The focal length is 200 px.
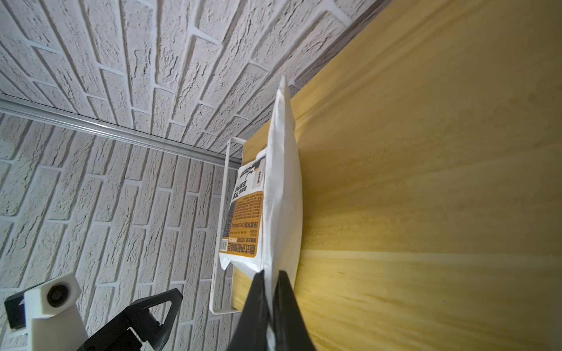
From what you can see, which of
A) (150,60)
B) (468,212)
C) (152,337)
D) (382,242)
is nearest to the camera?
(468,212)

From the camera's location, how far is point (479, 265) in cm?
6.9

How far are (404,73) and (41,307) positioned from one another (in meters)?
0.375

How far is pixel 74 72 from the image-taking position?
1.312 feet

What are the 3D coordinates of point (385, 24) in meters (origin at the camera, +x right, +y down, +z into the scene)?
(0.072, -0.087, 0.123)

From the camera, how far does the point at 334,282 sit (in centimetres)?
11.5

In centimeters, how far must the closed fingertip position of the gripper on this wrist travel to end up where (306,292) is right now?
5.0

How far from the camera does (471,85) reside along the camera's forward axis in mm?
81

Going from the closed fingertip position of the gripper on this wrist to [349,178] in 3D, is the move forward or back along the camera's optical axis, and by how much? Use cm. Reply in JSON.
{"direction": "forward", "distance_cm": 2.5}

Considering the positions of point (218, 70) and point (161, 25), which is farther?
point (218, 70)

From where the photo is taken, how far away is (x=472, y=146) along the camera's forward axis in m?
0.077

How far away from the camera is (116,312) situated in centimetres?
55.5

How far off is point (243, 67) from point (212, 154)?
0.464 meters

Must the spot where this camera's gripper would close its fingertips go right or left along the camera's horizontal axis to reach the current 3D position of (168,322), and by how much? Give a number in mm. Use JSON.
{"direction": "left", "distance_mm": 134}

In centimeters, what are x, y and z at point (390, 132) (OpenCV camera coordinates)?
(6.3, -2.0, 10.4)

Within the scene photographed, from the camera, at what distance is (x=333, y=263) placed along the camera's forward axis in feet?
0.387

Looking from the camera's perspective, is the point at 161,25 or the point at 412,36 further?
the point at 161,25

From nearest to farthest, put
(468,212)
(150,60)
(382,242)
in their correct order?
(468,212) → (382,242) → (150,60)

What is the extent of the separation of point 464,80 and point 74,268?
80.8cm

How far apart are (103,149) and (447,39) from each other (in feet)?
2.631

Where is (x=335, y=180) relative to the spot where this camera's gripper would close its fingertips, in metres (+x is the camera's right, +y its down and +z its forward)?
(0.041, -0.045, 0.033)

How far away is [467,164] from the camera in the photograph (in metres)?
0.077

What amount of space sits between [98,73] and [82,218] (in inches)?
15.45

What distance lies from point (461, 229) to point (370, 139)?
5.6 centimetres

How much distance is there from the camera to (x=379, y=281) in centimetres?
9.5

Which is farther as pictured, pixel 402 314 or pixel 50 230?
pixel 50 230

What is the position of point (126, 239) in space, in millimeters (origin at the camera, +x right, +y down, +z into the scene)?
(-443, 191, 600)
